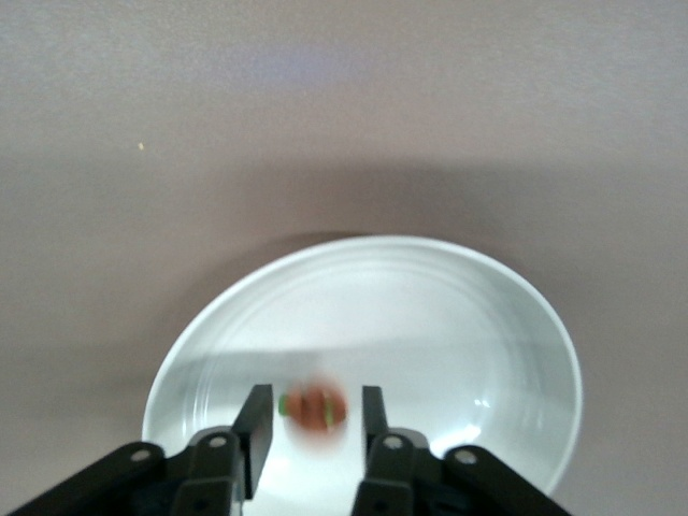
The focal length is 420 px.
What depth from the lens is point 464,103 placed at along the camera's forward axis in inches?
6.76

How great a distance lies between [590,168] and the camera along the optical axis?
0.19m

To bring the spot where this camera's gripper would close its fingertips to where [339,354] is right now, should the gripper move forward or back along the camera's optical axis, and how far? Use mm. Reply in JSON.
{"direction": "forward", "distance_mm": 31}

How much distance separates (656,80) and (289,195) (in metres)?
0.17

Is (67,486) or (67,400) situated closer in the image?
(67,486)

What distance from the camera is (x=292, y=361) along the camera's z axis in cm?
19.3

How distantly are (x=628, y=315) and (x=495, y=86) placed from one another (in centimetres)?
13.8

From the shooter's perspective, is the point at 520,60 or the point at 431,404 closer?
the point at 520,60

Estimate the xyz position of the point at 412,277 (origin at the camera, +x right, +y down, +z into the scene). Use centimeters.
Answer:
(2.8, 0.8, 18.1)

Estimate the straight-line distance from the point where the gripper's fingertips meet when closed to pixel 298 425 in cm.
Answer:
4.6

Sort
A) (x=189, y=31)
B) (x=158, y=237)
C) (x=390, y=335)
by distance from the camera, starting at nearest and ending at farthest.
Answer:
(x=189, y=31) → (x=158, y=237) → (x=390, y=335)

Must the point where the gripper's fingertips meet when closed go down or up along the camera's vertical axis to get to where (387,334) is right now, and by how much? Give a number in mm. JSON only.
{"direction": "up", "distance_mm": 25}

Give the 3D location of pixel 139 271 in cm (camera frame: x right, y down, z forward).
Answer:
(-8.9, 0.5, 17.8)

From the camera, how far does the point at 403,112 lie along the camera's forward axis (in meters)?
0.17

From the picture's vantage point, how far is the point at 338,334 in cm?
19.1

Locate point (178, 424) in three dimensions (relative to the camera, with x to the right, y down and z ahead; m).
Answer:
(-0.073, 0.072, 0.180)

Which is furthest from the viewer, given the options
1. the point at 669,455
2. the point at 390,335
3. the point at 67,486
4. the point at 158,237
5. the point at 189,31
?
the point at 669,455

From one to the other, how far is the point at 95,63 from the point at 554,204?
0.649ft

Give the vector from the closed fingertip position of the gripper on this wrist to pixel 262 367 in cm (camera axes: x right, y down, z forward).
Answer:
(-2.8, -1.0, 2.8)

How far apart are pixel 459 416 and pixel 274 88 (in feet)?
0.59

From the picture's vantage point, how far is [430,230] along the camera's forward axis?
0.19 m

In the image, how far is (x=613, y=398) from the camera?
0.23 meters

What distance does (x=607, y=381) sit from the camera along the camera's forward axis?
225 millimetres

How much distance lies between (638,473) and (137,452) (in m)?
0.28

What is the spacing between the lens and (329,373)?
0.20 m

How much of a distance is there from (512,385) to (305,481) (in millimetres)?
117
